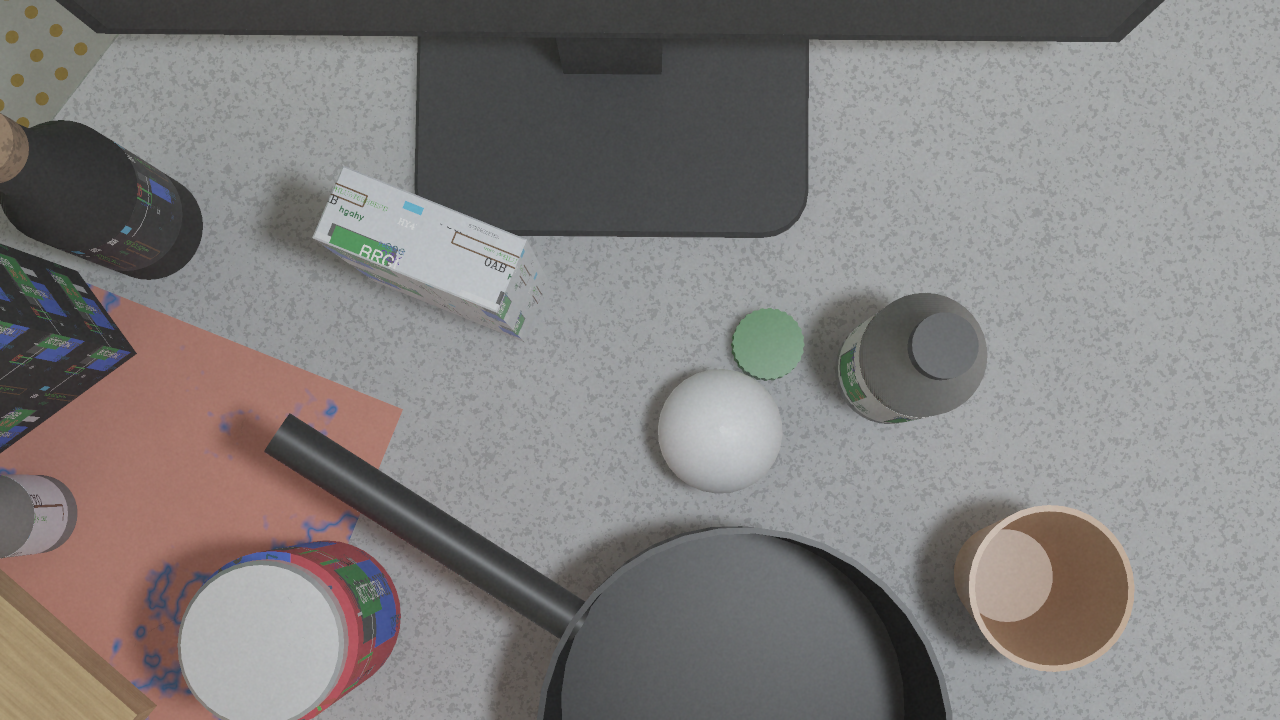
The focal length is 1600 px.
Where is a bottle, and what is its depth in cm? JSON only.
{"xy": [96, 199], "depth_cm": 74.7}
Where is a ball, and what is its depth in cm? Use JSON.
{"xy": [720, 431], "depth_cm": 82.2}
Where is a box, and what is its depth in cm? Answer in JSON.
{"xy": [433, 253], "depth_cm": 73.1}
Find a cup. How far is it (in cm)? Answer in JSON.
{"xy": [1047, 587], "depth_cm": 87.7}
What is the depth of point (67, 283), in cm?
85.7
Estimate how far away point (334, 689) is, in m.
0.744
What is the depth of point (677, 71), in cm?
89.3
